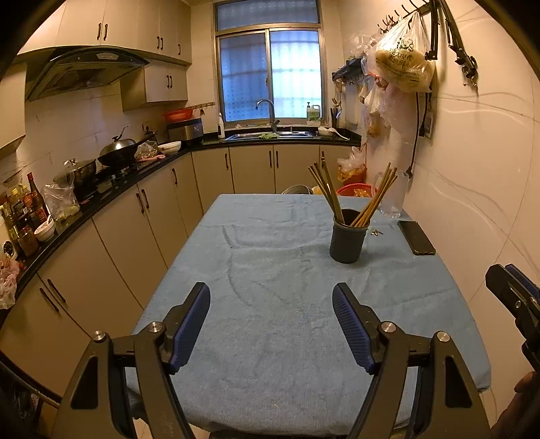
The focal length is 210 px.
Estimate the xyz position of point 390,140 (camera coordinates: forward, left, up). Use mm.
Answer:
(902, -652, 494)

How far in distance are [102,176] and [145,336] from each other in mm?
1538

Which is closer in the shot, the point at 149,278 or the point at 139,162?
the point at 149,278

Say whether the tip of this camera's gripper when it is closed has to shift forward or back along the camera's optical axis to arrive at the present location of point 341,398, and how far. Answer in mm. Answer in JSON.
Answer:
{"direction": "forward", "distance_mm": 74}

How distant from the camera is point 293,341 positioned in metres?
0.295

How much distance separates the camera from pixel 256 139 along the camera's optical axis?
1.520 m

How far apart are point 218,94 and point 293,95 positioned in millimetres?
796

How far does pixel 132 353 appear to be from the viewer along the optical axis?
6.1 centimetres

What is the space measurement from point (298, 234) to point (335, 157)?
1.222 meters

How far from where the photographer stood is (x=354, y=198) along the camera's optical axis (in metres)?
0.718

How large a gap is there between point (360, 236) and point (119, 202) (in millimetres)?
1092

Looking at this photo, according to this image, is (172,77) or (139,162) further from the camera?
(172,77)

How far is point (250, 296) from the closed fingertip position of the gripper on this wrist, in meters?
0.265

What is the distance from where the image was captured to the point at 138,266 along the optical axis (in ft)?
3.418

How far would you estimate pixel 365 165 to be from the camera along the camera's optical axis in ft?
4.367

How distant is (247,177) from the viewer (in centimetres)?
170.1

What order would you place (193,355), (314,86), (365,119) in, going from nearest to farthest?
(193,355) → (365,119) → (314,86)

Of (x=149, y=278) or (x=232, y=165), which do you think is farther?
(x=232, y=165)

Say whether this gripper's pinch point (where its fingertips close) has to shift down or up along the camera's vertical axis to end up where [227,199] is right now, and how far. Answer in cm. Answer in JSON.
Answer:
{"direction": "up", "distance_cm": 15.2}

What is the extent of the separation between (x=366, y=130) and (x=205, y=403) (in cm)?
139.8

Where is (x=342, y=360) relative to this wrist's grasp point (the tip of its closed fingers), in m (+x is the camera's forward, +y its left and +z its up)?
(0.127, -0.111, -0.160)

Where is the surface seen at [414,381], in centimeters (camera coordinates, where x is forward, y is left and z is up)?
(19.7, -22.4, -23.2)

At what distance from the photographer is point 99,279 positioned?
724 mm

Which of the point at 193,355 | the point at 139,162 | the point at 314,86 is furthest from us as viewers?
the point at 314,86

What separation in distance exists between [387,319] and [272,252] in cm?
29.3

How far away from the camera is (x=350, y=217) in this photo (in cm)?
44.6

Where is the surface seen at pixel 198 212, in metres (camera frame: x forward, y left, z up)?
(1.870, 0.667, 0.184)
